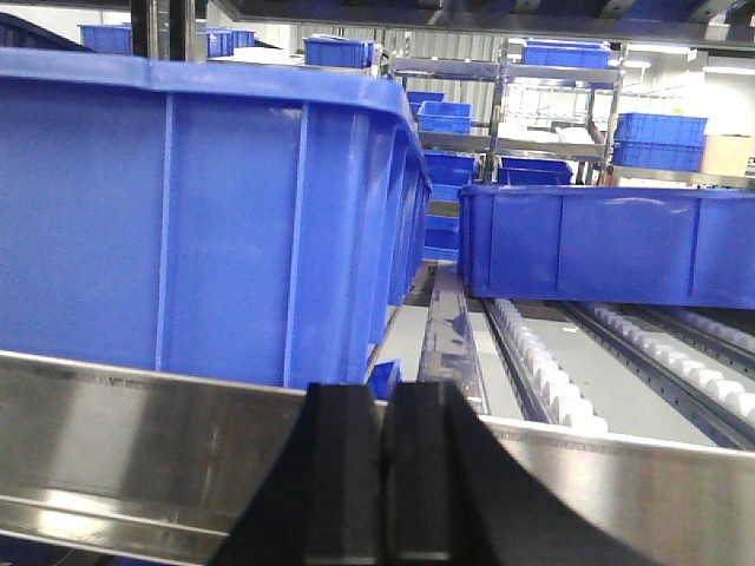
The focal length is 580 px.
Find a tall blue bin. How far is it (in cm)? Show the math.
Location: (615, 244)
Opposite edges: (607, 301), (610, 188)
Span in the image = √((610 − 607)² + (301 − 188)²) = 113 px
Real span ≈ 16.4 cm
Depth = focal length × real span / span in the image = 580 × 16.4 / 113 = 84.2 cm
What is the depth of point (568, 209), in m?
0.834
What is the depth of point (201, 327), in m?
0.296
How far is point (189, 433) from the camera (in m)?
0.274
